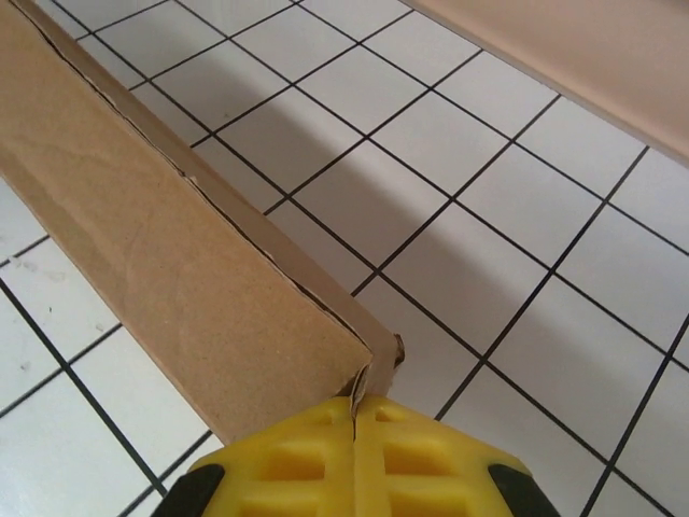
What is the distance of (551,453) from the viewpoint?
271 mm

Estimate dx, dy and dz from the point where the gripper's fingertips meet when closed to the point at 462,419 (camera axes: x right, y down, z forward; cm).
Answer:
(7.6, 6.8, 18.5)

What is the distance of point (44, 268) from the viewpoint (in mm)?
309

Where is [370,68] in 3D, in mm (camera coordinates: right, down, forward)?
(28, -204, 445)

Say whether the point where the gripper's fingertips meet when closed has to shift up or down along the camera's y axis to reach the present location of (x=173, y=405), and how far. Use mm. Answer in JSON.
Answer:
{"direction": "down", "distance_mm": 57}

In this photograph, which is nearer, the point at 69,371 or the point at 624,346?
the point at 69,371

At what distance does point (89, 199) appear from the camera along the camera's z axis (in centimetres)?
15.3

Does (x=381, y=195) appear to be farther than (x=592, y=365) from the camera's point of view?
Yes

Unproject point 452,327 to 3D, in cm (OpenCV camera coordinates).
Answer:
(7.9, 4.7, 30.9)

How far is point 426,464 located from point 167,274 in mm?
105

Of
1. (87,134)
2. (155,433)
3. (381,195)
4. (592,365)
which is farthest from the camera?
(381,195)

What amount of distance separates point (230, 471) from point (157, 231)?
0.327 ft

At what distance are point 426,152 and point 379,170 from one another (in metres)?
0.051

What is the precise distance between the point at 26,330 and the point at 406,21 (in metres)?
0.481

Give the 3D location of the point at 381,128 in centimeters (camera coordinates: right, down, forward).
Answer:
(3.6, -12.7, 40.3)

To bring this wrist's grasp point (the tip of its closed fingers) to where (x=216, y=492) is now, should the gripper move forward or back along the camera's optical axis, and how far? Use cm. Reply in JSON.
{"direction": "back", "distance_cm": 3.6}

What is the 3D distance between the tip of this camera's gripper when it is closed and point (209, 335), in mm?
61

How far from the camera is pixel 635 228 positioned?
0.365 metres

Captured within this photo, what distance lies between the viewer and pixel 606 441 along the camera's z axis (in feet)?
0.911

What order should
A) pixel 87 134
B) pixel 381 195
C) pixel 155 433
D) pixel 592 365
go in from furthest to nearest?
pixel 381 195 > pixel 592 365 > pixel 155 433 > pixel 87 134

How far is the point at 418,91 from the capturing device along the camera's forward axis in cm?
43.2

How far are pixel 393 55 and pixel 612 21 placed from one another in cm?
21.2

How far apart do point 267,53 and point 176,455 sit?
387 mm

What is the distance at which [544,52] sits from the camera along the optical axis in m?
0.465

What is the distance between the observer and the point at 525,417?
0.282 metres

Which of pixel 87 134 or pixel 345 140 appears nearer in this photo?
pixel 87 134

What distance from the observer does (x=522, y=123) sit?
0.420 metres
